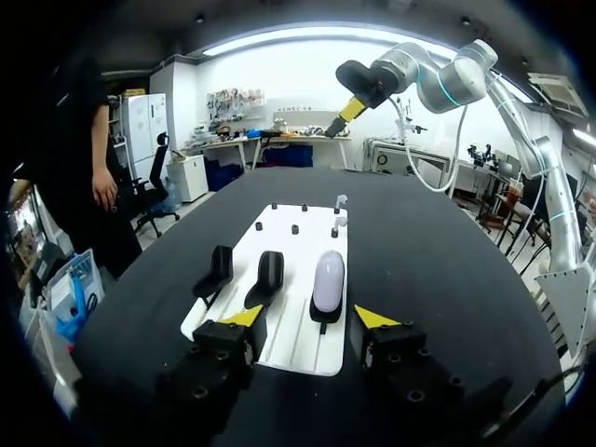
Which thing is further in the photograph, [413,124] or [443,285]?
[413,124]

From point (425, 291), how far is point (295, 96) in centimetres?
318.9

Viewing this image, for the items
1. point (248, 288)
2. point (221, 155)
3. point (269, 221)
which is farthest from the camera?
point (221, 155)

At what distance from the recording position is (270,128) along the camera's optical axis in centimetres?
254.7

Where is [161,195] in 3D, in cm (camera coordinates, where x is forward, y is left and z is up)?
(181.6, 179.8, 47.1)

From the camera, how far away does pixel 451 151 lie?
224.6 cm

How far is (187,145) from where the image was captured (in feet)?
8.74

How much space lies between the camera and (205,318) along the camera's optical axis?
0.543 feet

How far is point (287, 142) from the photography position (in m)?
2.58

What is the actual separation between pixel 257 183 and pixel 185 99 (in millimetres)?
3594

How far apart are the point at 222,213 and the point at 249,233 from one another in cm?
12.9

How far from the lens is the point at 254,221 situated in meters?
0.36

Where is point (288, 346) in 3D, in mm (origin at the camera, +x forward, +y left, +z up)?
(150, 20, -97)

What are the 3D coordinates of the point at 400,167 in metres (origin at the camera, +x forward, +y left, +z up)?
(2.700, -1.378, 1.042)

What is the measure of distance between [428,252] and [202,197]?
2.91 metres

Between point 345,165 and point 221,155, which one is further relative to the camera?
point 221,155

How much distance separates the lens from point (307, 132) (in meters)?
2.48

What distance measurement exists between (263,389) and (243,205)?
0.37 meters

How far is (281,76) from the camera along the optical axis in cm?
233.4

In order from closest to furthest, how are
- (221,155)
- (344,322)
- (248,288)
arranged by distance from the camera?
(344,322)
(248,288)
(221,155)

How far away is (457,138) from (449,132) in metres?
2.86

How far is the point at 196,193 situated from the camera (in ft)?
7.89

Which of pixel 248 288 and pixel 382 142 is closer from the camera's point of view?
pixel 248 288
